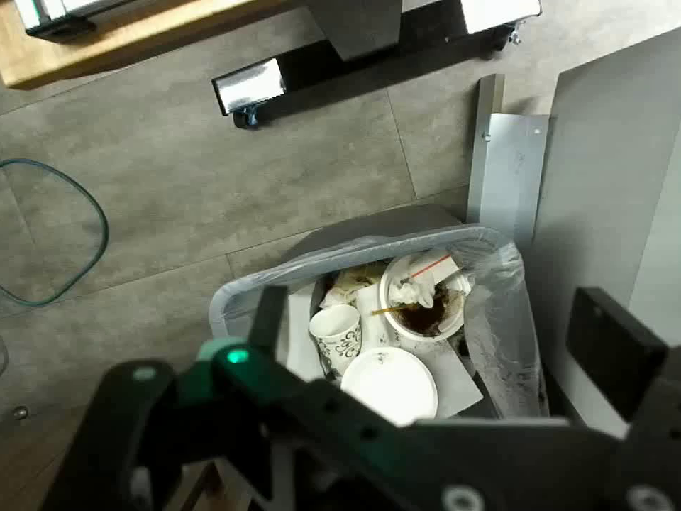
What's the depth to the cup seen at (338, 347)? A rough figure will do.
35 inches
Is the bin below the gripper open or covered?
Open
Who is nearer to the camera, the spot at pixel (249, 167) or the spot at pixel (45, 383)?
The spot at pixel (249, 167)
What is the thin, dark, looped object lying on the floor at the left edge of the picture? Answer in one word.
Cable
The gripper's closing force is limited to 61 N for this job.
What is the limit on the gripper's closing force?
61 N
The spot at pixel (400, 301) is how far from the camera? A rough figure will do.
34 inches
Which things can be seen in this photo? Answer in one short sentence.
A lined trash bin holding a patterned paper cup, a white round item and a container of brown liquid, with a cable on a grey floor and part of a black gripper in view.
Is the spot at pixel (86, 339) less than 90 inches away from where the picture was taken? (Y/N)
Y
